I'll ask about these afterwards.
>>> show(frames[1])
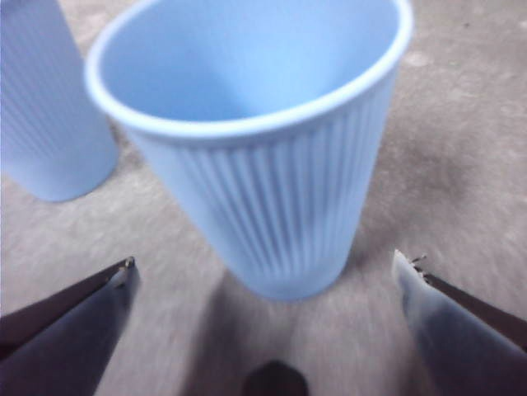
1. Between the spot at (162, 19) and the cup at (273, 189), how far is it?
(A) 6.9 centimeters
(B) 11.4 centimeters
A
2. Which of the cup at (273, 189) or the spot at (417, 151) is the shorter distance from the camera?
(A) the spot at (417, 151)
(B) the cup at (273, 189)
B
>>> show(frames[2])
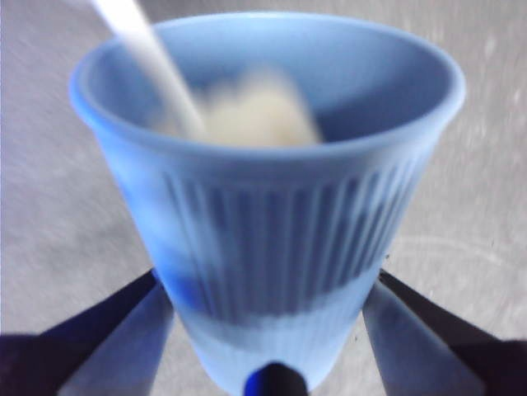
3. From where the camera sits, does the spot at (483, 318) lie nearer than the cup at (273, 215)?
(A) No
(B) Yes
A
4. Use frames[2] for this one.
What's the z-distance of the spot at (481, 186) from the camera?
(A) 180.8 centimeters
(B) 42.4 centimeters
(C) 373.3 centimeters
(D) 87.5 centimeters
B
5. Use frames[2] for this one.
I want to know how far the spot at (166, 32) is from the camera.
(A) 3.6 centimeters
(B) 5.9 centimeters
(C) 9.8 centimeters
C
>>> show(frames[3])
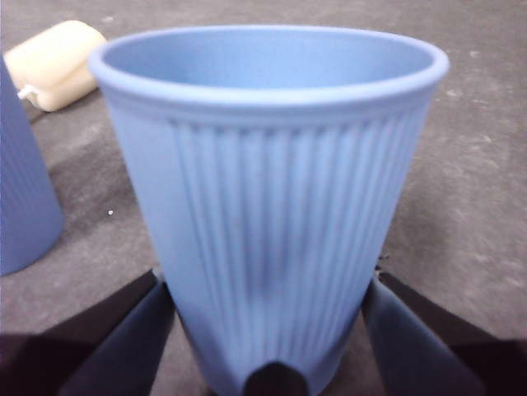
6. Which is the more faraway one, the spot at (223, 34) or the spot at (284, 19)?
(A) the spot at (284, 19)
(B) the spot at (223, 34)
A
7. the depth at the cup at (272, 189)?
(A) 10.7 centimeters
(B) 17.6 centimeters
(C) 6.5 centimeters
C
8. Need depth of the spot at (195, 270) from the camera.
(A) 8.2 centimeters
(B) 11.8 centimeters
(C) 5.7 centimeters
A
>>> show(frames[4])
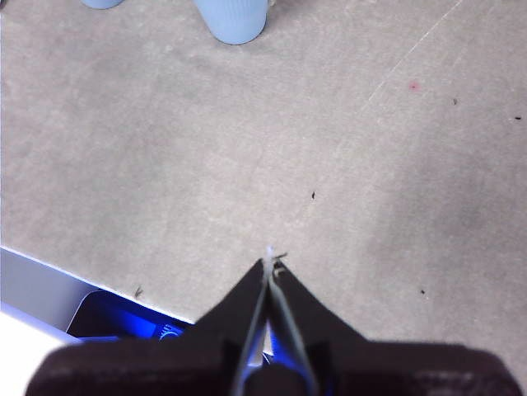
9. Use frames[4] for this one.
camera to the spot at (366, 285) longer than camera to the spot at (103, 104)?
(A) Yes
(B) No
B
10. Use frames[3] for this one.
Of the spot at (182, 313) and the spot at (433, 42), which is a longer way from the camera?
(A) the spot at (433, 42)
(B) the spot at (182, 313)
A
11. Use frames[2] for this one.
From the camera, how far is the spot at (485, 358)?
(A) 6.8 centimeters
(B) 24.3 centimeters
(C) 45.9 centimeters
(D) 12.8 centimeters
A
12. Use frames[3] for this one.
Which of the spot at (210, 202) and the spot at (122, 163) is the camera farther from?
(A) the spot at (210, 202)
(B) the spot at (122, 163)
B
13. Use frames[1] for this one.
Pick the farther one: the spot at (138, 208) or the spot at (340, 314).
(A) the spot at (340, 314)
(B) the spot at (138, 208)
B
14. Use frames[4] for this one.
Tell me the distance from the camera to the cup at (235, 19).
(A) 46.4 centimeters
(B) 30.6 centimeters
B
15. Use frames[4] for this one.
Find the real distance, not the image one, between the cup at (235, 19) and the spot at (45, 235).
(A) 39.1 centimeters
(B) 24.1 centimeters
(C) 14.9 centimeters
B
